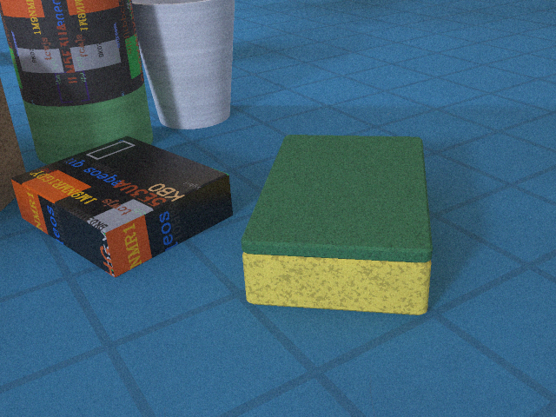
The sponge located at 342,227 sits 0.237 m from the camera.
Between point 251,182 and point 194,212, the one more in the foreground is point 194,212.
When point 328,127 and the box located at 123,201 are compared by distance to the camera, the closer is the box located at 123,201.
